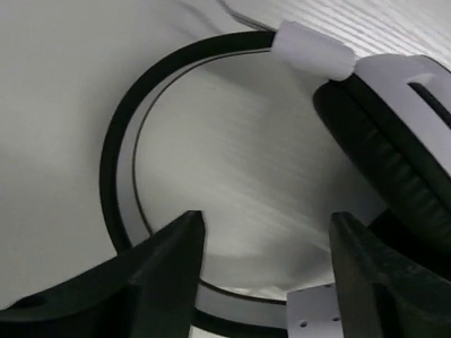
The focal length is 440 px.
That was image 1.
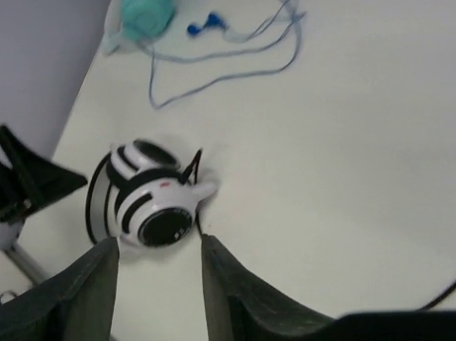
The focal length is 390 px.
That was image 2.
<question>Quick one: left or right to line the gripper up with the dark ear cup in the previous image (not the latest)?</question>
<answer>Right.</answer>
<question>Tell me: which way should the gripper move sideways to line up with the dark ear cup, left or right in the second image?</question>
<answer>Left.</answer>
